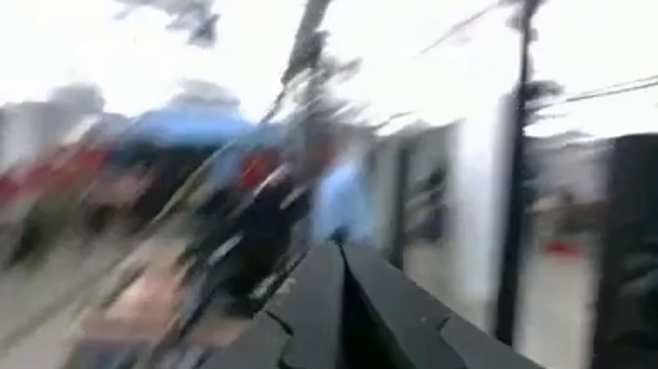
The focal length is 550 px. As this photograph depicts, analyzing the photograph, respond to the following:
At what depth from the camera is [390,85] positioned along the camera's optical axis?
3.095 meters

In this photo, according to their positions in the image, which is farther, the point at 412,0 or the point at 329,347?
the point at 412,0

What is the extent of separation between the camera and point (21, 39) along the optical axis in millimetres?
3914

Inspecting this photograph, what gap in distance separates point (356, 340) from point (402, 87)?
10.079 ft

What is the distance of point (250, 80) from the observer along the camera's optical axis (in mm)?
4015

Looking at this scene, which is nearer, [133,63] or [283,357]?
[283,357]

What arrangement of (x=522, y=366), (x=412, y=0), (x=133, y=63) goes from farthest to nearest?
(x=133, y=63) → (x=412, y=0) → (x=522, y=366)

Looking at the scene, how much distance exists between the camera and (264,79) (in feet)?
13.144

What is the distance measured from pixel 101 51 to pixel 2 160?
114.8cm

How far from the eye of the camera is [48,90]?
13.056 ft

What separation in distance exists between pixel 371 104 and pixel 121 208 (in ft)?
7.163

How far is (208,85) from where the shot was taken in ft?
13.199

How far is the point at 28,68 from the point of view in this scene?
3.962 metres

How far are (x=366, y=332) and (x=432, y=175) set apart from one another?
2.935 metres

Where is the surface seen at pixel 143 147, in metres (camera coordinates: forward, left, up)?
(4.087, 1.405, 0.283)

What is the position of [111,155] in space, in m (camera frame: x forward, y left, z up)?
(4.094, 1.659, 0.220)

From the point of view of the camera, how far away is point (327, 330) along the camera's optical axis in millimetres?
69

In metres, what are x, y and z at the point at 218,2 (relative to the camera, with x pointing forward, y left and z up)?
(3.843, 0.788, 1.291)

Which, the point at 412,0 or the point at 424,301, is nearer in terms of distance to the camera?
the point at 424,301

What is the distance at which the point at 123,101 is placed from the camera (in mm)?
4047

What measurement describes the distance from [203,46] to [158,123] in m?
0.661

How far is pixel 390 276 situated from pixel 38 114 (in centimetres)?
456.1

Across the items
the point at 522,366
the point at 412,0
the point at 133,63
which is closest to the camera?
the point at 522,366
